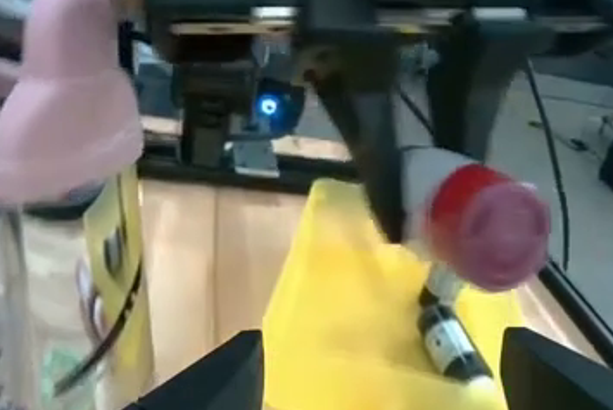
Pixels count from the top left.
Question: Which vertical edge of the picture, left or right, is furthest from the small dark bottle at (449, 341)?
Answer: Left.

Question: For an observer way out past the small dark bottle at (449, 341) and the held red bottle at (482, 222), facing the camera, which would be the foreground object, the held red bottle at (482, 222) or the small dark bottle at (449, 341)?
Answer: The small dark bottle.

